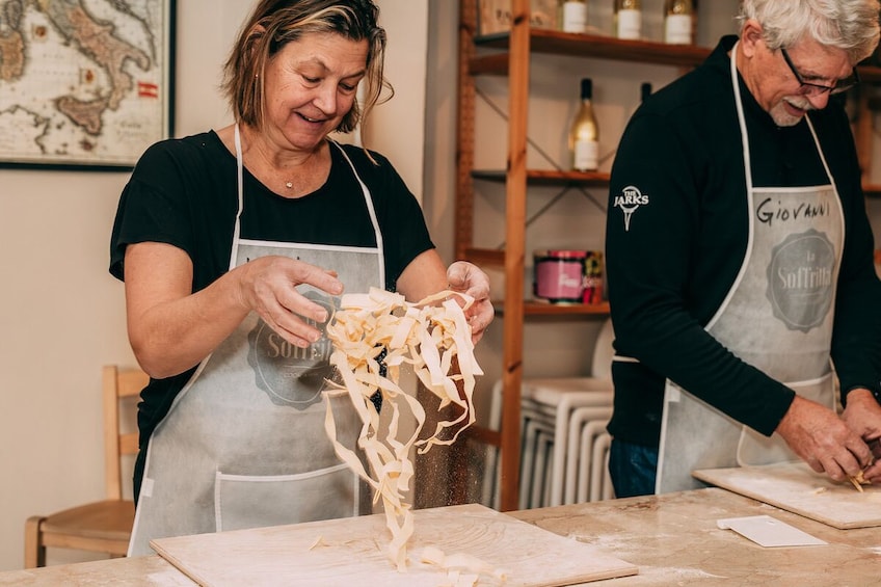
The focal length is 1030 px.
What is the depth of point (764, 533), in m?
1.577
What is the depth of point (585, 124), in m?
3.482
